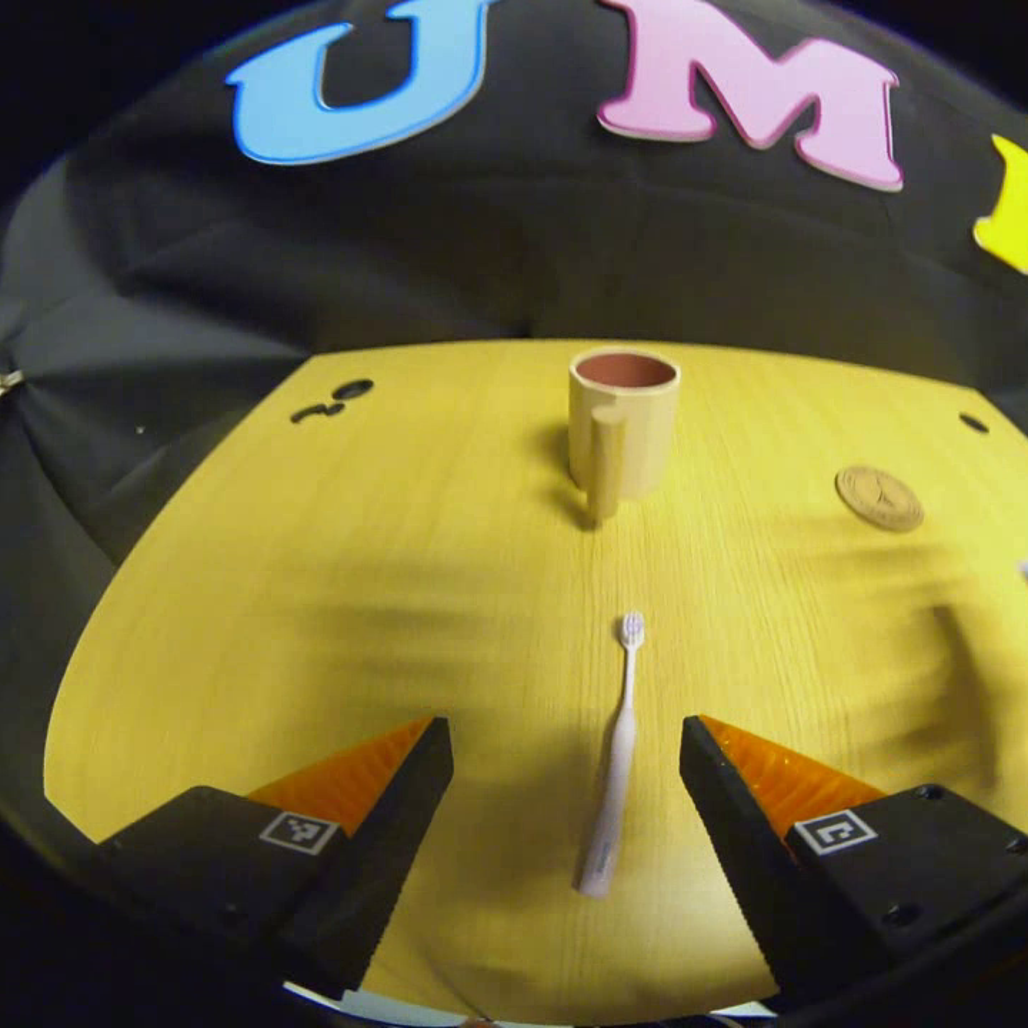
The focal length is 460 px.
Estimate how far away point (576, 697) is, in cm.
22.6
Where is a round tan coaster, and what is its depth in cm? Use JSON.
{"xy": [875, 494], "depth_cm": 33.8}
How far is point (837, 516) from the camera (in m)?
0.322
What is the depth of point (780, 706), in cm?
21.4
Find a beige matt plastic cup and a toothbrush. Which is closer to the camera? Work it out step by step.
Beige matt plastic cup: at (641, 394), depth ≈ 27.2 cm
Toothbrush: at (603, 847), depth ≈ 16.0 cm
Depths: 16.0 < 27.2
Closer: toothbrush
